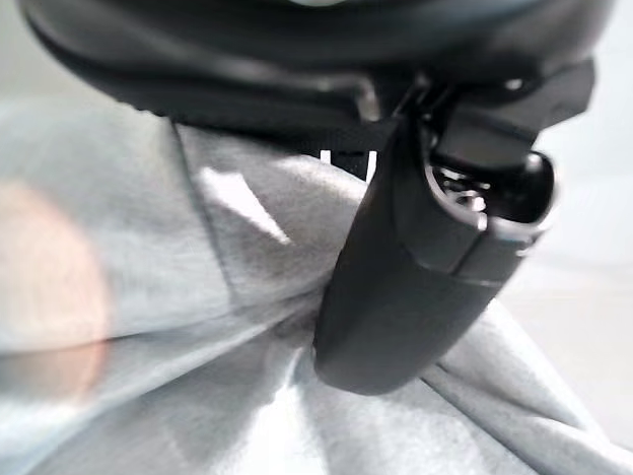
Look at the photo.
Range to the point at (98, 181), in cm? ~9.3 cm
How far is the point at (516, 433) from me, looking through this camera, in cm? ~7.9 cm
In the actual world, the point at (290, 275) is how far from the point at (98, 181), in cm? ~6.4 cm
What's the distance to the point at (360, 70) from the camera position, in cm? ~4.3 cm
From where this photo was taken, how far away is the point at (552, 42), in cm? ~3.7 cm
At what distance from the camera does the point at (290, 275) appear, in cm? ~7.9 cm
Would the point at (342, 349) be more than 4 cm from the camera in this shot? yep
